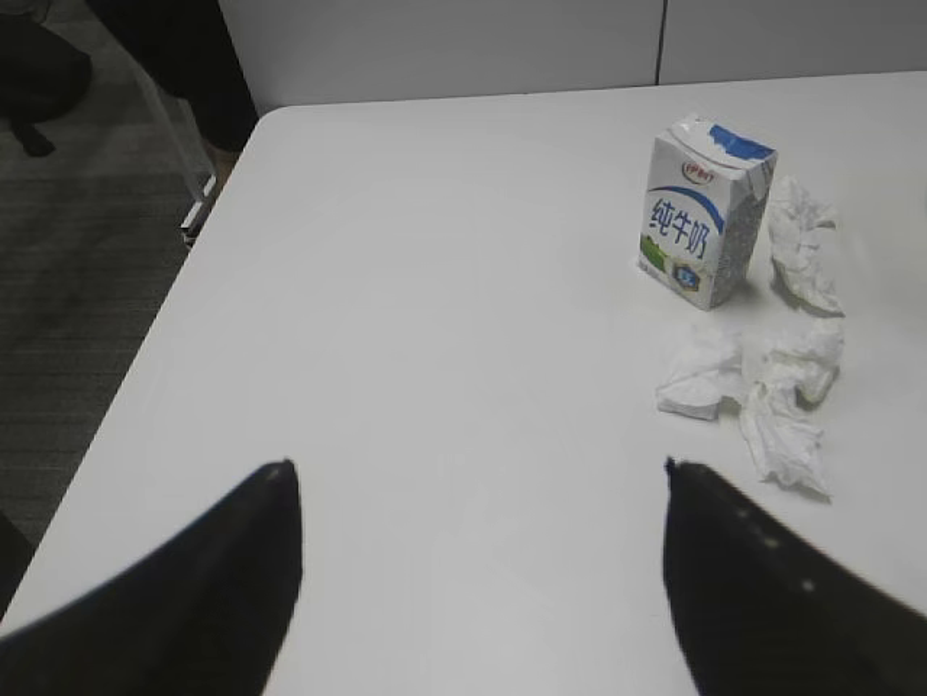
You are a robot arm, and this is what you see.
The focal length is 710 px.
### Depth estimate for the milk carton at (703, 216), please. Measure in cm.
That's 45.0 centimetres.

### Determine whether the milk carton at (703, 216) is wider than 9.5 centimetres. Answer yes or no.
No.

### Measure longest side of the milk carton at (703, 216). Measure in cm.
It measures roughly 11.3 centimetres.

